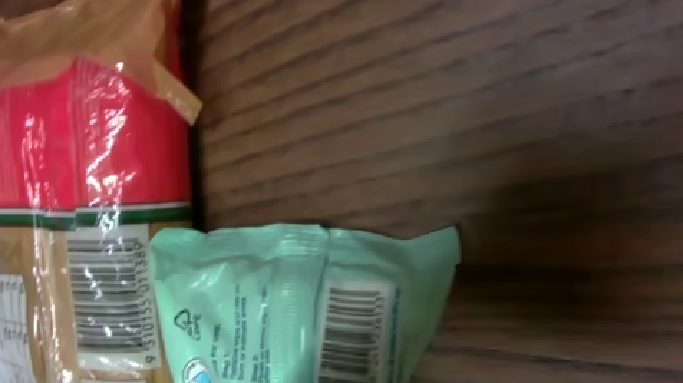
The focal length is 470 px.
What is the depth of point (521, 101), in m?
0.106
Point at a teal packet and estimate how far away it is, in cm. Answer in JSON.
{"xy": [302, 306], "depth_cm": 11.5}
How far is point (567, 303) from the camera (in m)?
0.108
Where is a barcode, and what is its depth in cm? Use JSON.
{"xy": [356, 299], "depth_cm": 11.2}
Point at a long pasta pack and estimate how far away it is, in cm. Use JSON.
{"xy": [75, 102], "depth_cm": 13.3}
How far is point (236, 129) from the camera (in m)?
0.142
